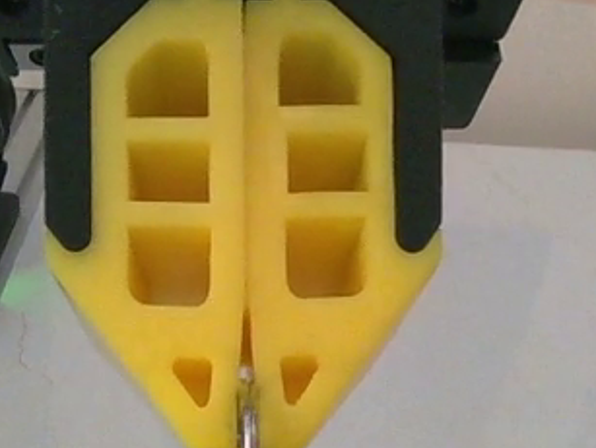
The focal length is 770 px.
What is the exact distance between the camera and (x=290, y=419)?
95mm

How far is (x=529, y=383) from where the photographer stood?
40.7 centimetres

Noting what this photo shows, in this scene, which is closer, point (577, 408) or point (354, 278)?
point (354, 278)

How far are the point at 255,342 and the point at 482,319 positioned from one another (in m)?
0.377

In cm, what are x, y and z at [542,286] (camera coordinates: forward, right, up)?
(49.2, 15.3, -3.9)

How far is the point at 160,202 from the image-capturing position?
0.311ft

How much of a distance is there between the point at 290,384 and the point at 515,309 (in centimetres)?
39.1

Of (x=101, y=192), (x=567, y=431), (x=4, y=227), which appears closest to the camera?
(x=101, y=192)

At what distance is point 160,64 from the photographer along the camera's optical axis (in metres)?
0.099

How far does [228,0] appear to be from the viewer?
0.326ft

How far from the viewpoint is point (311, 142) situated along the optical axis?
0.099 metres

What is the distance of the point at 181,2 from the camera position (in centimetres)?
9.8

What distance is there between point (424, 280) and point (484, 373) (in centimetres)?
33.0

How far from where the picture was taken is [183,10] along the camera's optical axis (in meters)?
0.098

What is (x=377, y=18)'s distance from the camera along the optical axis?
10.0cm

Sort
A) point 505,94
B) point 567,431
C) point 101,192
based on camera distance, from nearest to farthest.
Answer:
1. point 101,192
2. point 567,431
3. point 505,94

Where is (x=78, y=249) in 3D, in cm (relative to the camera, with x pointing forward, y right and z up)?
(9.4, -2.7, -0.3)

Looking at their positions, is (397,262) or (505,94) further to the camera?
(505,94)

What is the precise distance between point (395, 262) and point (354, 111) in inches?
0.79

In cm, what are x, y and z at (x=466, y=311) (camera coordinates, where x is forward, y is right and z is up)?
(45.9, 9.9, -5.1)

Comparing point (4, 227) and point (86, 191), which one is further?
point (4, 227)

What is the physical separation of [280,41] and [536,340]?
0.380 m
